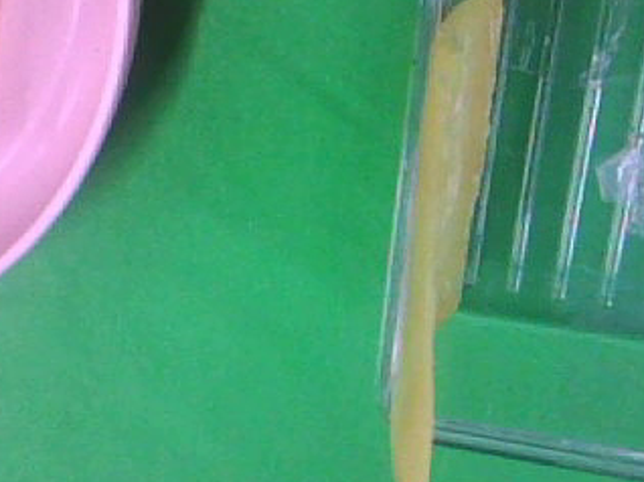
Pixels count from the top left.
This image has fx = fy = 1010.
Along the viewing direction, how far away is the spot at pixel 55,250 (inches)? Digits only.
Answer: 11
Can you see whether the spot at pixel 395,98 or the spot at pixel 169,379 is farther from the camera?
Answer: spot at pixel 169,379
If I drew a straight line from the spot at pixel 640,444 to the spot at pixel 401,404, how long would it be (inches)? Digits only.
Answer: 4
Between the spot at pixel 541,5 and the spot at pixel 55,250, how far is it (inches)? Digits only.
Answer: 6
How far away does the spot at pixel 531,278 sit from the point where this was shot (inches)? Digits only.
Answer: 10
How much distance separates the camera from the spot at pixel 401,404 (inches)? Digits only.
Answer: 7
